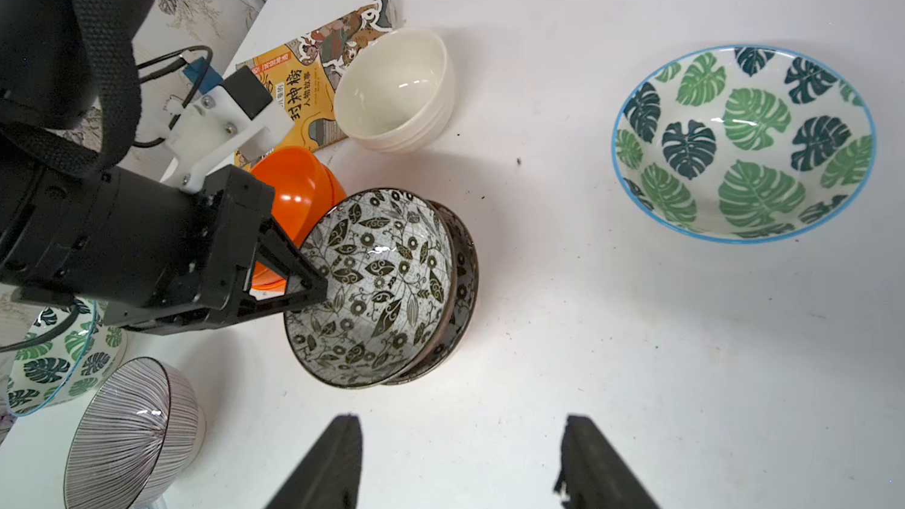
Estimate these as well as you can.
Moving straight along its axis, the tool tip reaches the level of the green leaf bowl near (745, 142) after 19.6 cm.
For a straight-on approach to the green leaf bowl, shift the end effector 19.1 cm to the right and 0.4 cm up.
